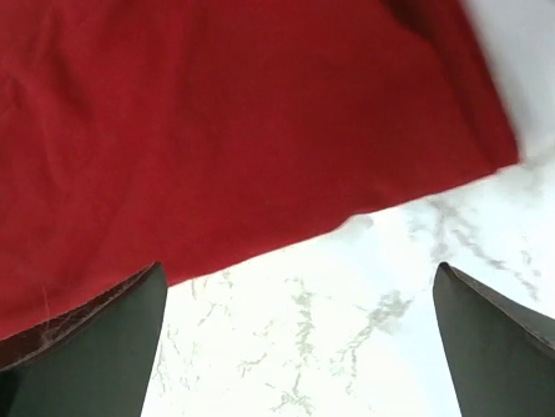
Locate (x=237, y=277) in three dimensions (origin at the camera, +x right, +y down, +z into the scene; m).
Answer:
(-0.020, 0.035, 0.247)

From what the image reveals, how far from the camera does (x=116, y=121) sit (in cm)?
23.5

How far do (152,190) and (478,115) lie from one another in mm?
154

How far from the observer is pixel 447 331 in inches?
5.37

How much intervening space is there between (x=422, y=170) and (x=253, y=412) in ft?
0.601

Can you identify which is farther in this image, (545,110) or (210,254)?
(210,254)

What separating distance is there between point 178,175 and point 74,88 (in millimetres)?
66

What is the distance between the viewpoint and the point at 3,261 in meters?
0.325

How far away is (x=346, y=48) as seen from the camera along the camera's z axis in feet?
0.572

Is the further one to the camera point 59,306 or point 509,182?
point 59,306

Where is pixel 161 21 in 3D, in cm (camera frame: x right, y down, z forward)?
(-4.7, -7.7, 20.3)

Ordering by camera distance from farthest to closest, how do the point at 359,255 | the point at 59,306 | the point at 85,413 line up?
the point at 59,306, the point at 359,255, the point at 85,413

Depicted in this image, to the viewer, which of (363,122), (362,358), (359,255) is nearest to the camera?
(363,122)

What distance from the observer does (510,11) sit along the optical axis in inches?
5.91

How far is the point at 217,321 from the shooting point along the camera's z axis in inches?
10.48

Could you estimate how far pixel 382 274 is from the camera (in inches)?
8.23

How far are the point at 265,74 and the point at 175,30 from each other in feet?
0.141

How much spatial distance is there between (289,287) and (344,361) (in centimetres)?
4.6

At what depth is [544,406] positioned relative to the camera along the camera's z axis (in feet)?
0.260

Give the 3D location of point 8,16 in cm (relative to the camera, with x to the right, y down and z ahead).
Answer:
(-12.8, -9.1, 23.8)

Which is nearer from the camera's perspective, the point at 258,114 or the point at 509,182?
the point at 509,182

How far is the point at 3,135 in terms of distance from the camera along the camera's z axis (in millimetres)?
274

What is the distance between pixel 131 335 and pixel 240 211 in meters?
0.108
